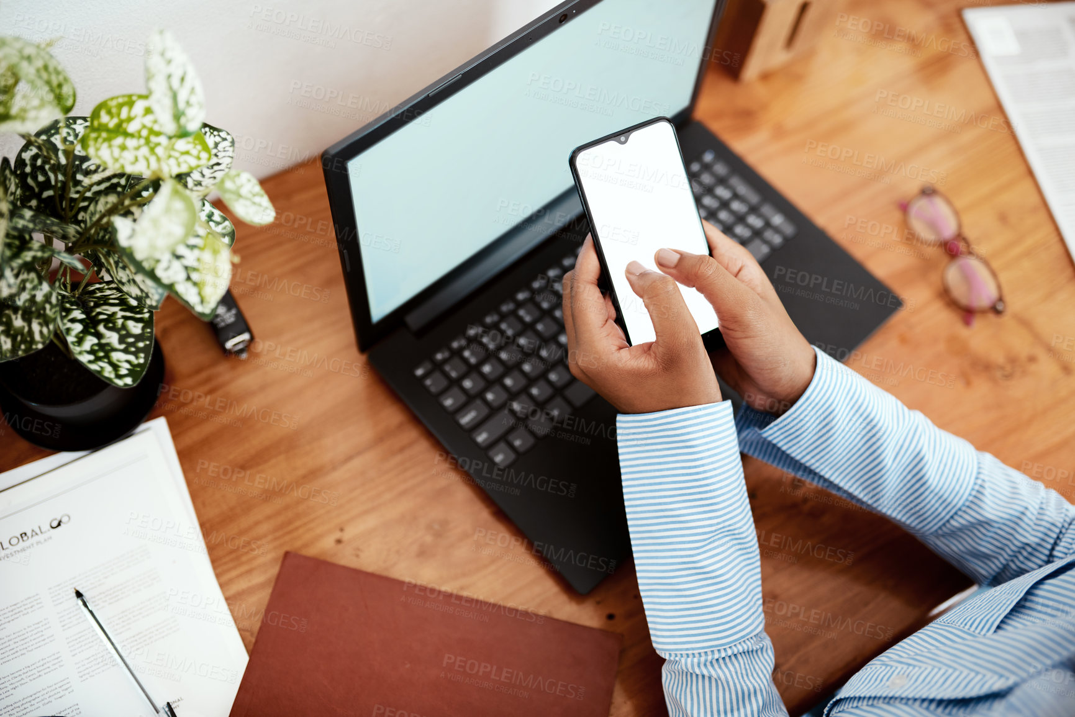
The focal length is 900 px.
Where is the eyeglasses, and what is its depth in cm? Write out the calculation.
Position in the image: (964, 259)
Endpoints: (918, 192), (998, 313)
Apparent span = √((998 - 918)² + (313 - 192)²) = 145 px
True span ≈ 12.8 cm
Distance from the camera = focal length · true span / apparent span = 900 · 12.8 / 145 = 79.4 cm
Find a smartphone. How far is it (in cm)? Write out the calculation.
Position in the image: (639, 214)
Endpoints: (627, 128), (655, 336)
Apparent span = √((655 - 627)² + (336 - 128)²) = 210 px
True span ≈ 15.1 cm
Distance from the camera = focal length · true span / apparent span = 900 · 15.1 / 210 = 64.7 cm
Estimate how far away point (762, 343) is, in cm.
62.8
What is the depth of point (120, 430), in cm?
64.4
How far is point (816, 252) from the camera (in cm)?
77.6
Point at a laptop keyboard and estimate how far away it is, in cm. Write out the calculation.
Position in the image: (532, 336)
Endpoints: (451, 414), (758, 192)
Apparent span = √((758 - 451)² + (414 - 192)²) = 379 px
True span ≈ 29.3 cm
Distance from the camera = focal length · true span / apparent span = 900 · 29.3 / 379 = 69.6 cm
